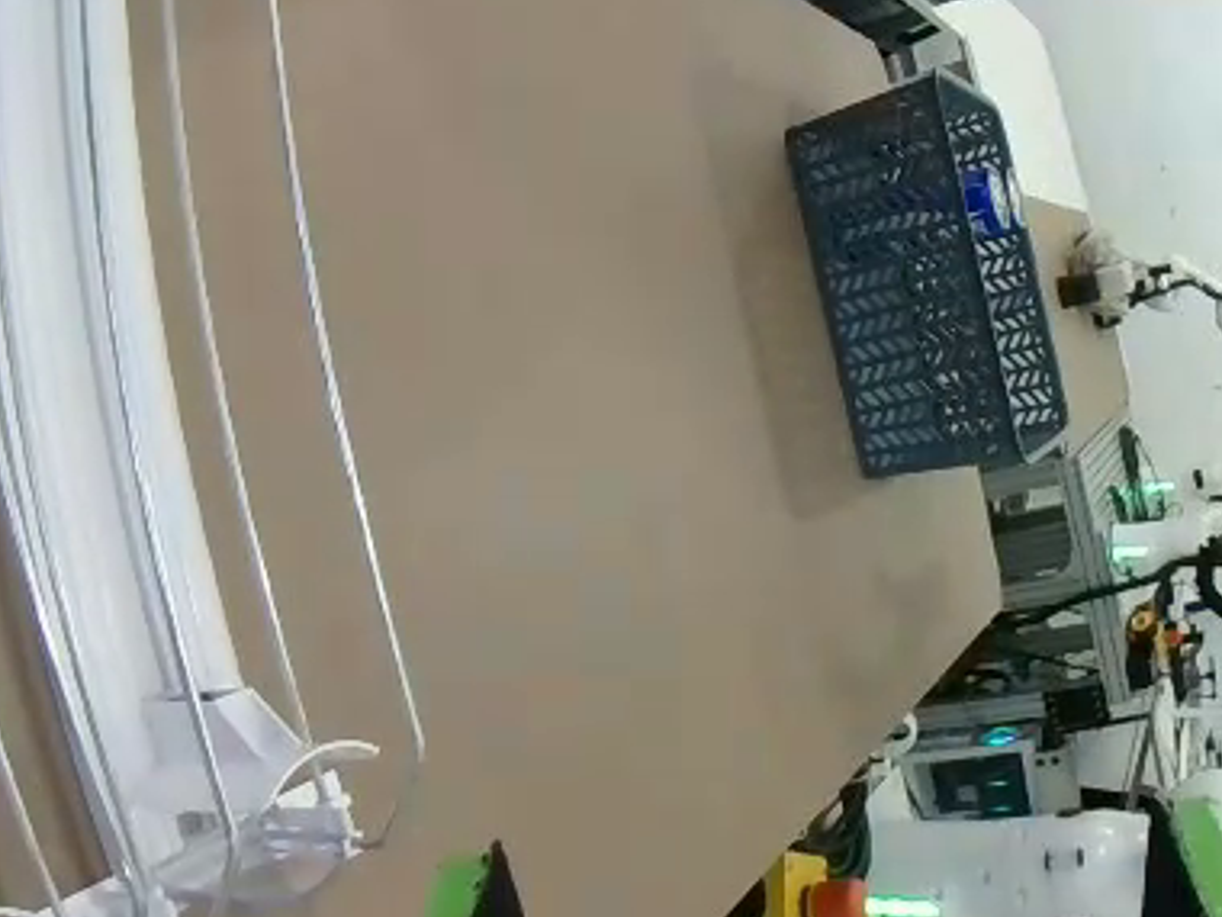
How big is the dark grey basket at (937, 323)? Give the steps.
True span ≈ 27.0 cm
Edges: (885, 94), (970, 464)
Span in the image = √((970 - 885)² + (464 - 94)²) = 380 px
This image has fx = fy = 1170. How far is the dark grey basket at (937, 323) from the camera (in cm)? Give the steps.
Distance = focal length · true span / span in the image = 1170 · 27.0 / 380 = 83.1 cm
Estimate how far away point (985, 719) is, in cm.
294.9
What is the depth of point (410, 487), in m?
0.44
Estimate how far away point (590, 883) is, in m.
0.49
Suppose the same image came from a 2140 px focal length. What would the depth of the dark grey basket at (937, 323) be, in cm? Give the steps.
Distance = focal length · true span / span in the image = 2140 · 27.0 / 380 = 152.1 cm
